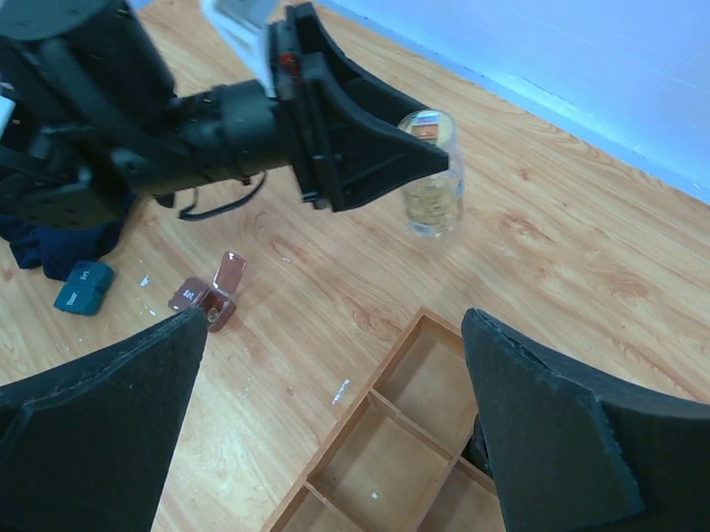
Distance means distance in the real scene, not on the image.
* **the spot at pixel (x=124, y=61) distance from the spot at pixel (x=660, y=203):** 513 mm
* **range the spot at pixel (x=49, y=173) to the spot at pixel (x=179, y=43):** 535 mm
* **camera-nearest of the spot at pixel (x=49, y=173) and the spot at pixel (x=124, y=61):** the spot at pixel (x=124, y=61)
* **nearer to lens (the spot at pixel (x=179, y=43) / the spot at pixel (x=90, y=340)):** the spot at pixel (x=90, y=340)
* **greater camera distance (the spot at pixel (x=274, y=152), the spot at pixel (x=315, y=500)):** the spot at pixel (x=315, y=500)
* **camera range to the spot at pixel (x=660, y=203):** 462 mm
